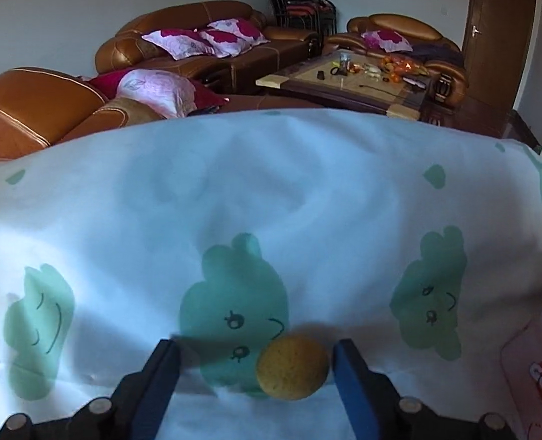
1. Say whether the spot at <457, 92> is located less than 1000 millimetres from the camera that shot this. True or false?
False
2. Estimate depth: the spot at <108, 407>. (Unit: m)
About 0.062 metres
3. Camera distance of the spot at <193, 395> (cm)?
About 10.6 centimetres
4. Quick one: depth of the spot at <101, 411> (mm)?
About 60 millimetres
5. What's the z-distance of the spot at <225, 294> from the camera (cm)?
About 11.6 centimetres
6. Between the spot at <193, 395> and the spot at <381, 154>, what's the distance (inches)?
About 5.1 inches
